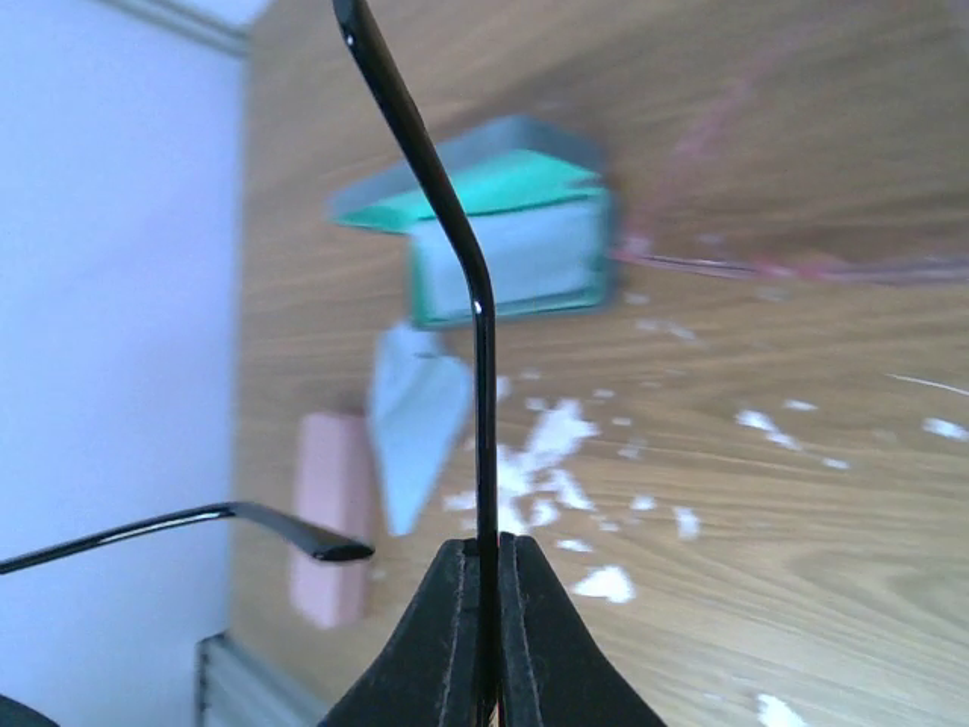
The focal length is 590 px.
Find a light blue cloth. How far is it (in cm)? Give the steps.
Pixel: (421, 394)
Edge pixels: (400, 535), (430, 332)
Size in the image = √((430 - 400)² + (535 - 332)²) = 205 px
Actual size ≈ 14.9 cm
Depth = focal length · actual size / size in the image = 590 · 14.9 / 205 = 42.9 cm
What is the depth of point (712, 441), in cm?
27.1
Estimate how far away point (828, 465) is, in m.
0.236
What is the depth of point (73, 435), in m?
0.602
